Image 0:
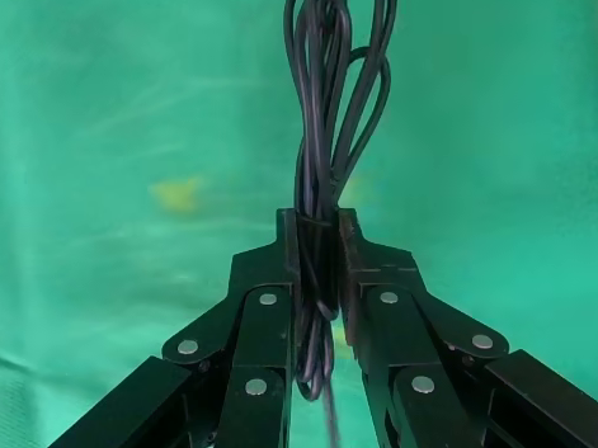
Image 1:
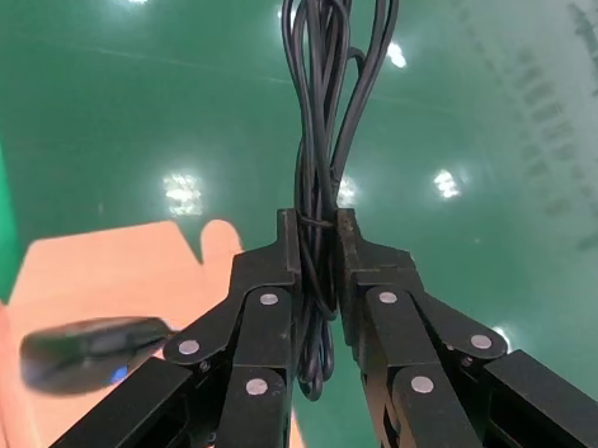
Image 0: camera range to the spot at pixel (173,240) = 206 millimeters
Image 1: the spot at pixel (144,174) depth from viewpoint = 599 millimeters
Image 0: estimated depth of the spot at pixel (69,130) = 198 millimeters
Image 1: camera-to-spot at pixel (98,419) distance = 82 millimeters
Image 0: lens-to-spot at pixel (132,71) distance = 201 millimeters
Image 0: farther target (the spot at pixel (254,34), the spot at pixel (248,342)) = the spot at pixel (254,34)
